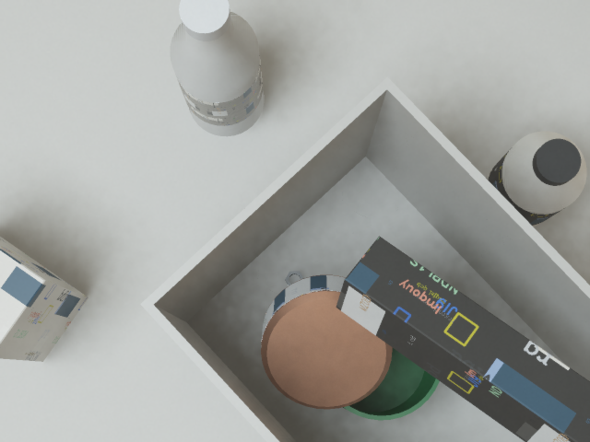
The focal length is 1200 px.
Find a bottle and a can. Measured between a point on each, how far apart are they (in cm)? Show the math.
Bottle: pixel (218, 66), depth ≈ 77.3 cm
Can: pixel (320, 347), depth ≈ 76.9 cm
Offset in the image plane ≈ 19.3 cm
Depth offset = 77.3 - 76.9 = 0.4 cm
Total distance = sqrt(offset in the image plane^2 + depth offset^2) = sqrt(19.3^2 + 0.4^2) = 19.3 cm
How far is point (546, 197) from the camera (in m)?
0.824
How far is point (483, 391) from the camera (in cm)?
71.0
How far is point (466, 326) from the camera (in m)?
0.707
